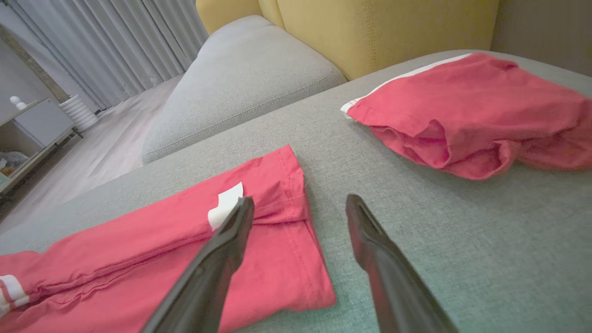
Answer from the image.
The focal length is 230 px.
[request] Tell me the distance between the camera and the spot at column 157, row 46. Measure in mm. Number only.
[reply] 2943
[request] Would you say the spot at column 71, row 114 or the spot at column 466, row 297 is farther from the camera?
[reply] spot at column 71, row 114
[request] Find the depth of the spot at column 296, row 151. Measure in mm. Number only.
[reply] 247
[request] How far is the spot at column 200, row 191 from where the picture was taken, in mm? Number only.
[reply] 230
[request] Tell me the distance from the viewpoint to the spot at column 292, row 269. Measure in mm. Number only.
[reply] 147
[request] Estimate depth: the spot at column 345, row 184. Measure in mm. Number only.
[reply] 193
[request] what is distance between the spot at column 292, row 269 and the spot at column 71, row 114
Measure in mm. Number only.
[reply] 3516
